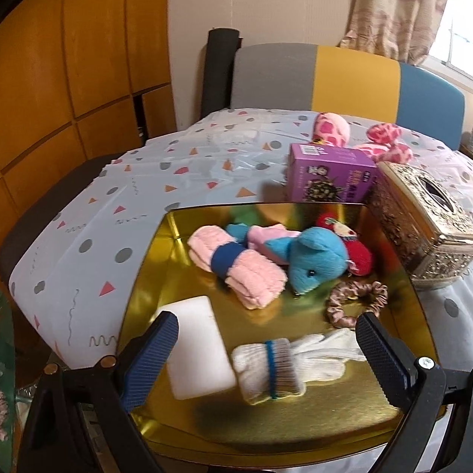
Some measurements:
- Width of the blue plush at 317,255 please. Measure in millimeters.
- about 60 millimeters
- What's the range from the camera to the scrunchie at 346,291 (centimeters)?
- about 23.9 centimeters
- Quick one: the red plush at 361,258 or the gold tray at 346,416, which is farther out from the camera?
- the red plush
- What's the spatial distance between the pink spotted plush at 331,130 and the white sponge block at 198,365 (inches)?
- about 15.6 inches
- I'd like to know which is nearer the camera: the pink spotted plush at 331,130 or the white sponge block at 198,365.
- the white sponge block
